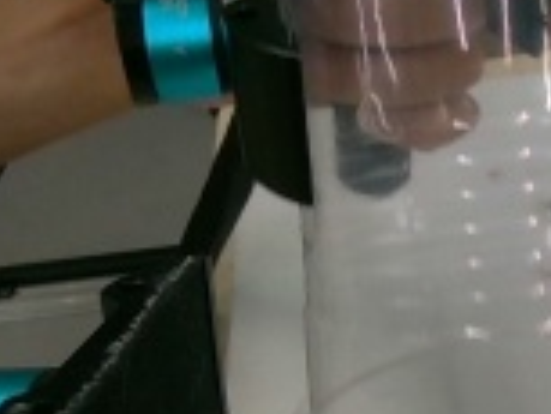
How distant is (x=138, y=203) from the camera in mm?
1316

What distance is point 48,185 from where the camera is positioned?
4.655 ft

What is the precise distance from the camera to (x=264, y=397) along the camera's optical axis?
31.4cm

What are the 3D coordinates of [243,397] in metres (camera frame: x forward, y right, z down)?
(0.317, -0.012, 0.076)

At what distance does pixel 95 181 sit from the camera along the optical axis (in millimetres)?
1408

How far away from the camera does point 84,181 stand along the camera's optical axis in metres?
1.42

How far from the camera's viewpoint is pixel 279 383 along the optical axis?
319mm

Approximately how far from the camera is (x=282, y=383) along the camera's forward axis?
12.54 inches

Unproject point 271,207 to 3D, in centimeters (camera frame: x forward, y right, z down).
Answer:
(43.8, 0.0, 0.0)

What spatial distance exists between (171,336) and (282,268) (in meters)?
0.30

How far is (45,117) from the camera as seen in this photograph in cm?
34.6

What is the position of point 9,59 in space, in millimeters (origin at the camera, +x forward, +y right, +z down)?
(340, -102, -58)

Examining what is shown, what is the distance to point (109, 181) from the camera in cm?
140.0
